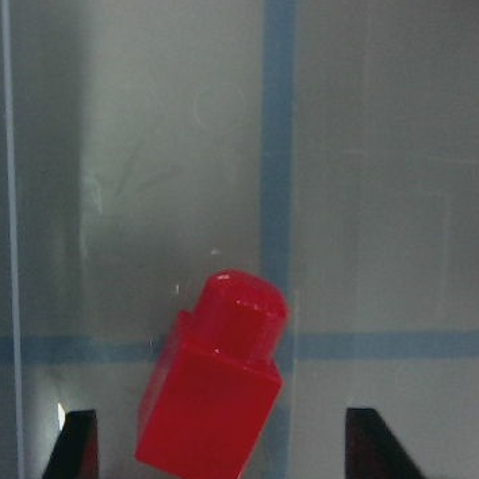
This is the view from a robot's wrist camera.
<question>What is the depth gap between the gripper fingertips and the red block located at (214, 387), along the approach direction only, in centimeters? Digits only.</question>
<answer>1.4</answer>
